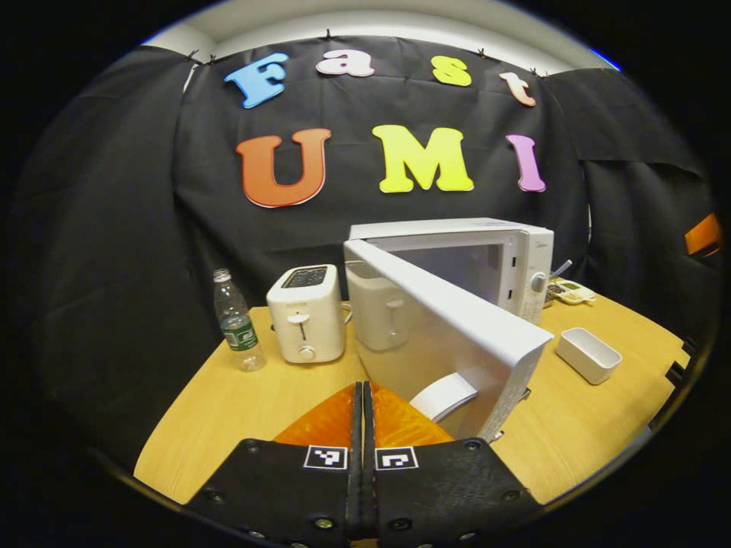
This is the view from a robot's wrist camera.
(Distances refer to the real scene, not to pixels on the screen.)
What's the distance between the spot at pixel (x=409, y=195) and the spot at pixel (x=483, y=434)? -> About 73.6 cm.
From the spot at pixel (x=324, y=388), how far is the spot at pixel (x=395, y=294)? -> About 25.1 cm.
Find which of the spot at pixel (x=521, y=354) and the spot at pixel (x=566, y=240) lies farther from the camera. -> The spot at pixel (x=566, y=240).
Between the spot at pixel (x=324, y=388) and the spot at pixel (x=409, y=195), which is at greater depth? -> The spot at pixel (x=409, y=195).
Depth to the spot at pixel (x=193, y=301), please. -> About 63.4 cm.
